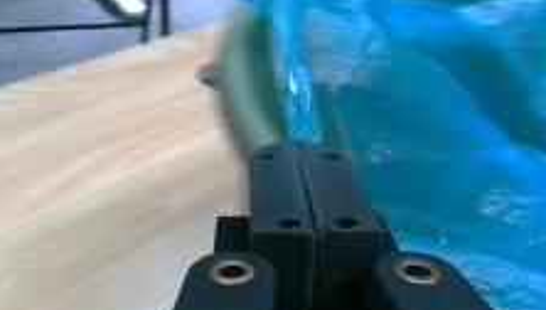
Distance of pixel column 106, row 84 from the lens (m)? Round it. 0.47 m
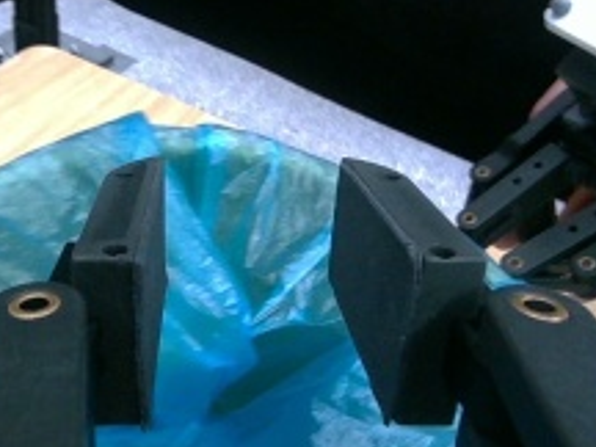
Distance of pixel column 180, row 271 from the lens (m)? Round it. 0.17 m
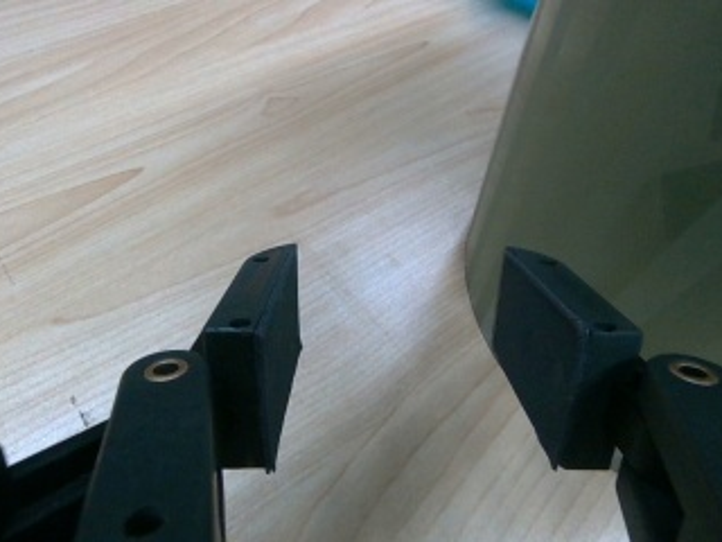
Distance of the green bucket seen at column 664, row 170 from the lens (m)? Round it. 0.11 m
